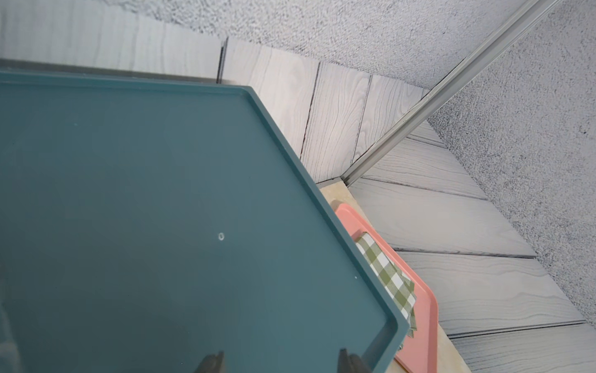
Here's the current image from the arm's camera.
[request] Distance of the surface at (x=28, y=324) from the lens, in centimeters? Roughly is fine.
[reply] 8 cm
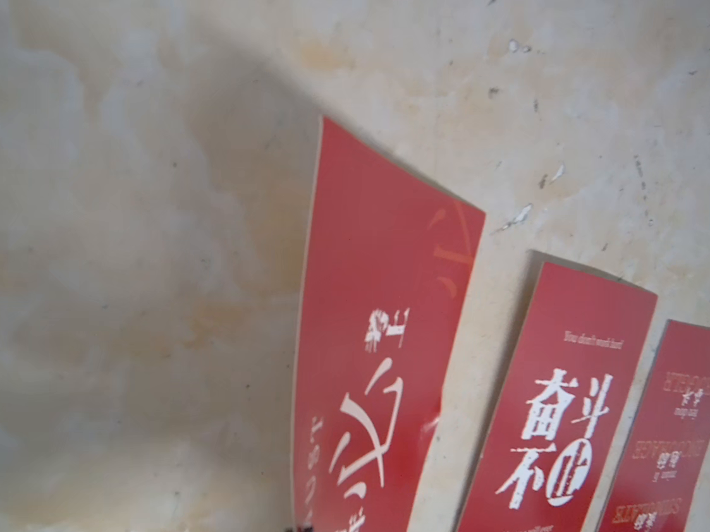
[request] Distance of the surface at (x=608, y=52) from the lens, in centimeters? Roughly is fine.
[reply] 18 cm
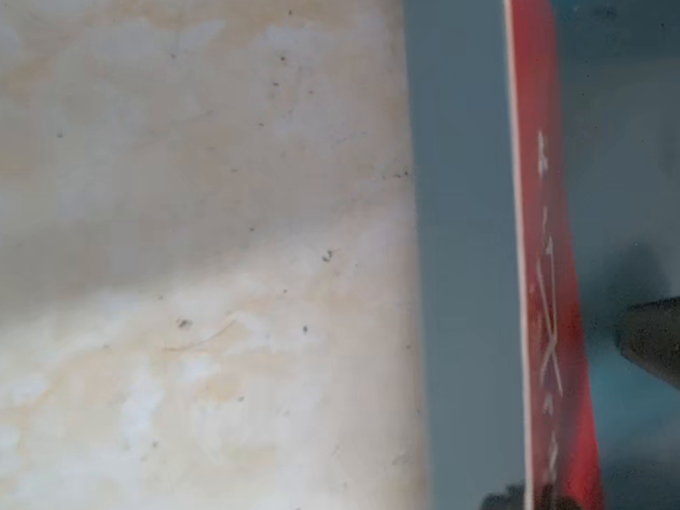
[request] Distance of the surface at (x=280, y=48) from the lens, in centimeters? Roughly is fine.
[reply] 15 cm
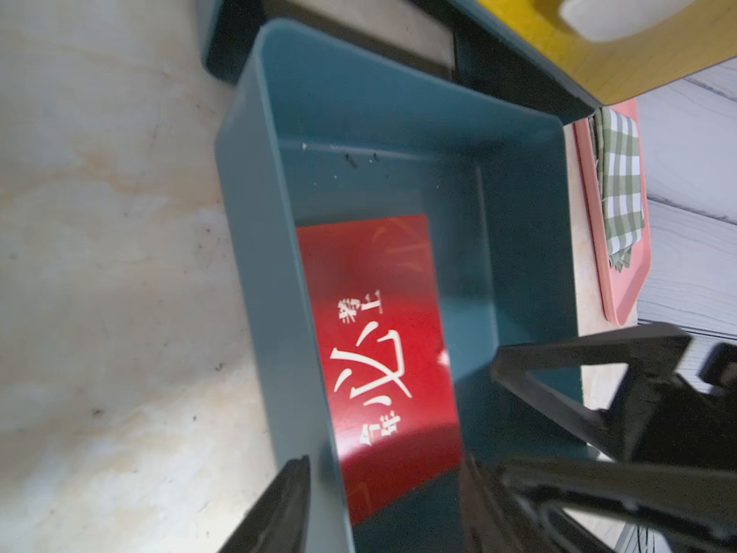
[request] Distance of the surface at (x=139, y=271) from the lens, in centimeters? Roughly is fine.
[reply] 10 cm
